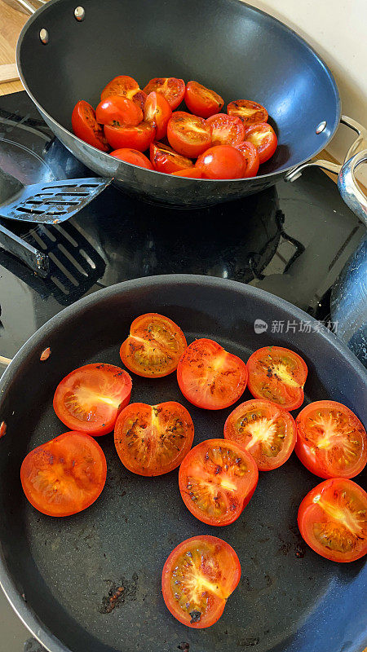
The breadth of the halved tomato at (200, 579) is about 2.3in.
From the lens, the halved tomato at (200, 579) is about 18.4in away.
